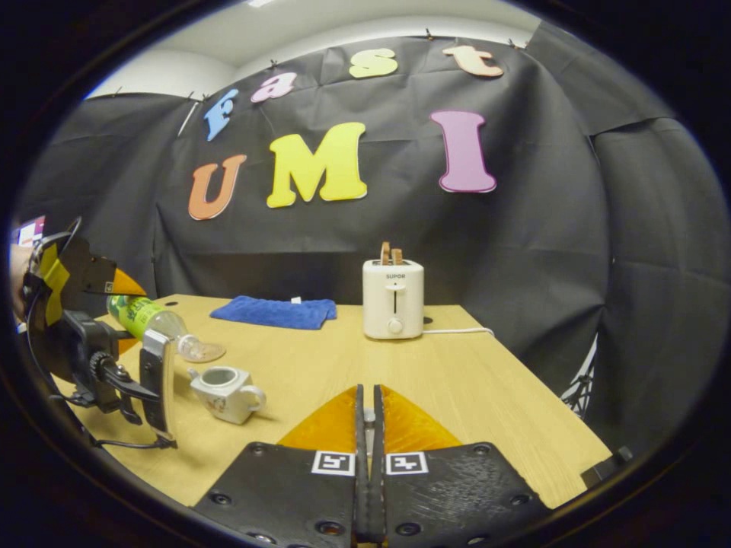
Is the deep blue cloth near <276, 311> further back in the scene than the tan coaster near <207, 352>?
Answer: yep
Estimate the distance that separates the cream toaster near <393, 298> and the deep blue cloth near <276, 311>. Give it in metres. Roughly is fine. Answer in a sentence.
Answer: A string stretched from the cream toaster near <393, 298> to the deep blue cloth near <276, 311> would measure 0.35 m.
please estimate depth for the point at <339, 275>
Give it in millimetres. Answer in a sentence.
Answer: The point at <339, 275> lies at roughly 794 mm from the camera.
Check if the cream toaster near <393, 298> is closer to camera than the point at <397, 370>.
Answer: nope
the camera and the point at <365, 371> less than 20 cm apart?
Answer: nope
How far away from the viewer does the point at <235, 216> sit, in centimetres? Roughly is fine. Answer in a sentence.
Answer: Measured from the camera, the point at <235, 216> is 89 cm away.
